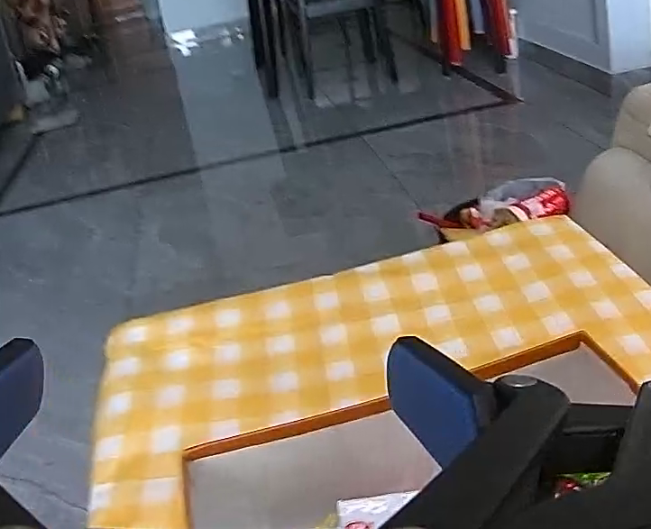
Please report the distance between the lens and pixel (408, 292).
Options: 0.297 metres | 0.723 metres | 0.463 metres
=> 0.723 metres
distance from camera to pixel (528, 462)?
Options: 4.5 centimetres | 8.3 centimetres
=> 8.3 centimetres
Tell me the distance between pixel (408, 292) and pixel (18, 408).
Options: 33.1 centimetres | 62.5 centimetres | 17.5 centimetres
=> 62.5 centimetres
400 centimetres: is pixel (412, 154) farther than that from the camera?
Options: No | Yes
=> No
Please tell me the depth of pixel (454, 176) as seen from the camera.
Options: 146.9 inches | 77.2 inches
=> 77.2 inches
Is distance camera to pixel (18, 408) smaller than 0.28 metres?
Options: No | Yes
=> Yes
